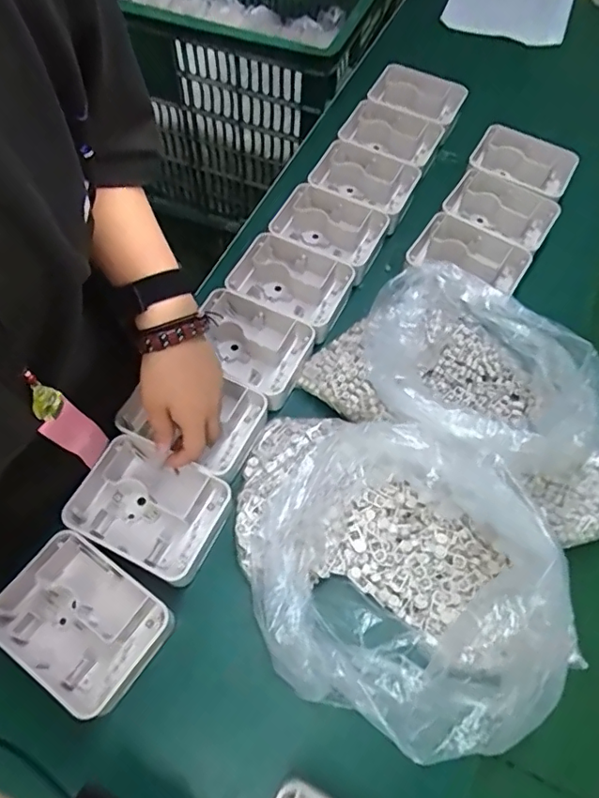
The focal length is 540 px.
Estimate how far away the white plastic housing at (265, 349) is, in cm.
60.1
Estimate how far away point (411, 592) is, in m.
0.389
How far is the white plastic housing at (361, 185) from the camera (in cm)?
72.3
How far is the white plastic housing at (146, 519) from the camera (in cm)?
50.7
